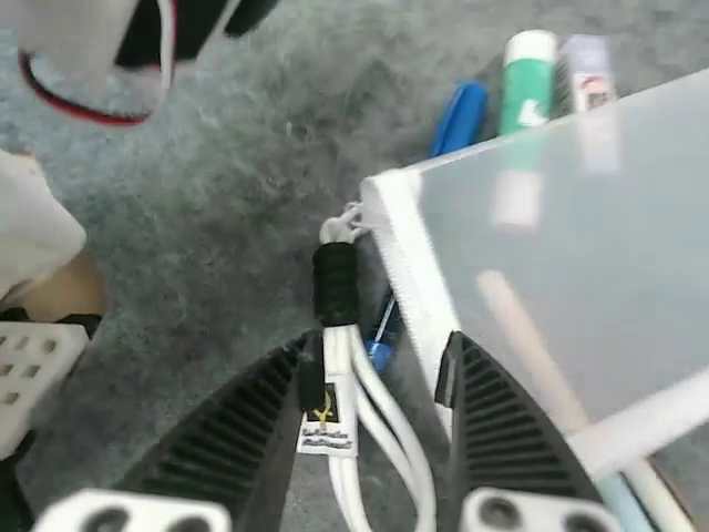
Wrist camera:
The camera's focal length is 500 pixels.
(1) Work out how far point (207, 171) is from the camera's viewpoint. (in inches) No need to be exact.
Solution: Maybe 8 in.
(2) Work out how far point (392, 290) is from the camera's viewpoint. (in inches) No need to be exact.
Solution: Maybe 8 in.
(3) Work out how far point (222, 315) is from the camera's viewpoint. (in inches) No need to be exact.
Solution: Maybe 8 in.
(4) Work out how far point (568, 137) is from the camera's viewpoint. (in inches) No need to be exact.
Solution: Maybe 8 in.
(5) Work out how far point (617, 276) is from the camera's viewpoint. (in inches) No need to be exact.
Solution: Maybe 8 in.
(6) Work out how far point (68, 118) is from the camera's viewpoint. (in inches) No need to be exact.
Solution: Maybe 8 in.
